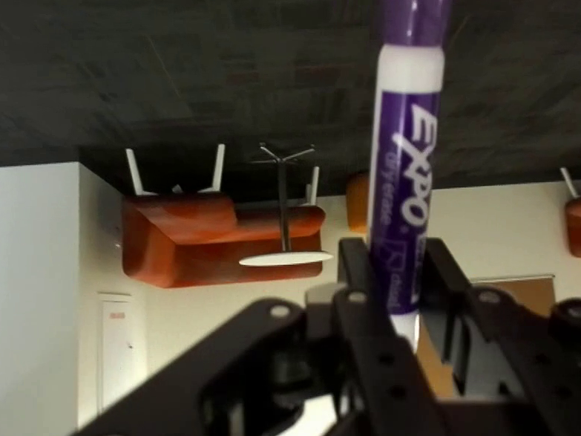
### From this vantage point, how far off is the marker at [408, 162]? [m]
It's about 0.14 meters away.

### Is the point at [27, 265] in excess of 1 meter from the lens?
yes

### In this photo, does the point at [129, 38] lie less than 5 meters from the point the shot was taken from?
yes

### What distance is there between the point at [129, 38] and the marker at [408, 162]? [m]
That's roughly 2.21 meters.

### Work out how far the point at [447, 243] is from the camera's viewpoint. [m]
4.71 meters.

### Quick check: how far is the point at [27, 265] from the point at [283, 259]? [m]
1.58 meters

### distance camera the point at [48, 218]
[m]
Somewhere near 3.35 meters.

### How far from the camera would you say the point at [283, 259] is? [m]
Looks like 3.65 meters.

